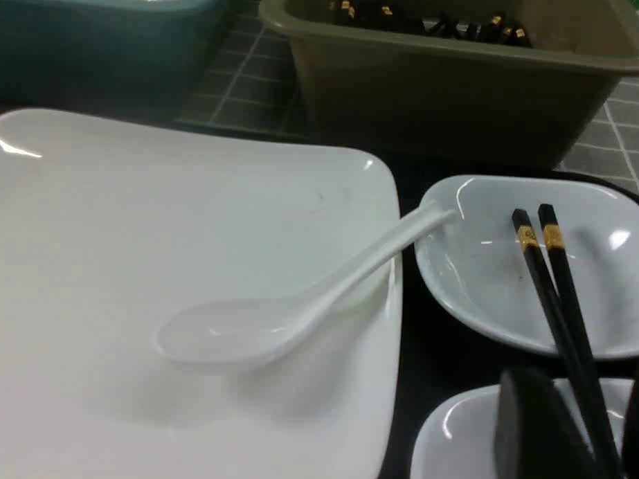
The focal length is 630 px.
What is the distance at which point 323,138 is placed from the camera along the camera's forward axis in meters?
0.411

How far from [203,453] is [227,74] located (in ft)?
1.071

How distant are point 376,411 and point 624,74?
224mm

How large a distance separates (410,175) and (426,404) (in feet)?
0.544

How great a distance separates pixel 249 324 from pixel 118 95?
0.682 ft

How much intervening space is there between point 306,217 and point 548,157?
0.553 ft

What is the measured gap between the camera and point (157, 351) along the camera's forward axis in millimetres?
268

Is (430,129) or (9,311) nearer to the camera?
(9,311)

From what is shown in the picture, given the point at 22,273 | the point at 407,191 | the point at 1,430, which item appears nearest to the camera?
the point at 1,430

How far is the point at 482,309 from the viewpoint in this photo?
0.966 feet

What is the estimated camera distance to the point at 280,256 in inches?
12.47

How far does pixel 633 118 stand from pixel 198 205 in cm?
33.2

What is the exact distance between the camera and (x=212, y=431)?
239mm

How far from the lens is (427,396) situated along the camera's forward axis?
0.844ft

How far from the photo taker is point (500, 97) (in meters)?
0.357

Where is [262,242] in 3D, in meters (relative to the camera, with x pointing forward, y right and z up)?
(0.324, -0.029, -0.002)

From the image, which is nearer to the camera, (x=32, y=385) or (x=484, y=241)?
(x=32, y=385)

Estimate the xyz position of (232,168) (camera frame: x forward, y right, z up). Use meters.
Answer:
(0.365, -0.049, 0.041)

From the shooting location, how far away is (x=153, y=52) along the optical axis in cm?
38.5

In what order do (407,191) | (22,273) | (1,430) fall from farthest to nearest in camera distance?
1. (407,191)
2. (22,273)
3. (1,430)

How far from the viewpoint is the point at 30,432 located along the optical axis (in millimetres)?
237

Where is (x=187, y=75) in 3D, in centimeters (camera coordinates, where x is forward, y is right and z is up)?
(43.1, -8.8, 11.0)

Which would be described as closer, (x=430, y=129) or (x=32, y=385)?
(x=32, y=385)
